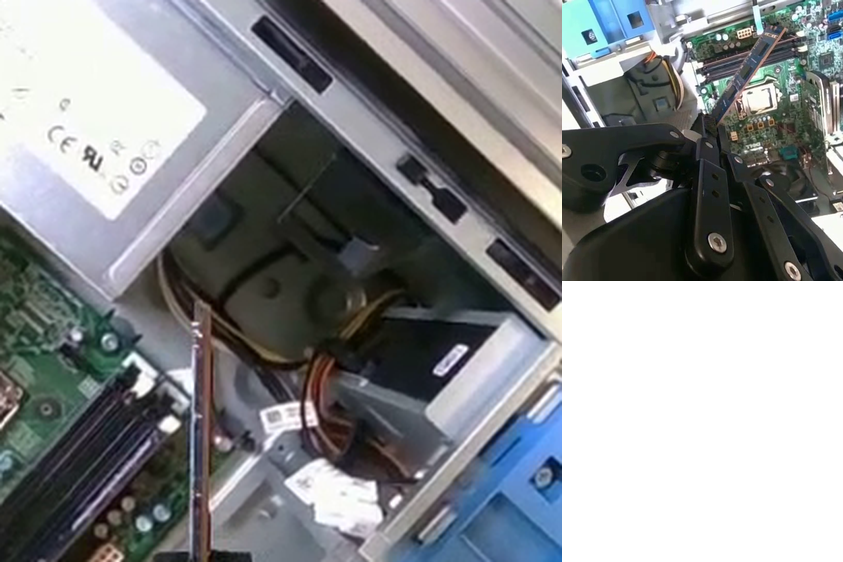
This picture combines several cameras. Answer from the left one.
Operator: Depth estimate for the point at (469, 420), please.
Robot: 257mm, roughly.
Operator: Tell me the distance from the viewpoint to the point at (507, 352).
Robot: 260mm, roughly.
Operator: What is the true 3D distance from the point at (542, 414) to the point at (469, 420)?
Robot: Roughly 21mm.
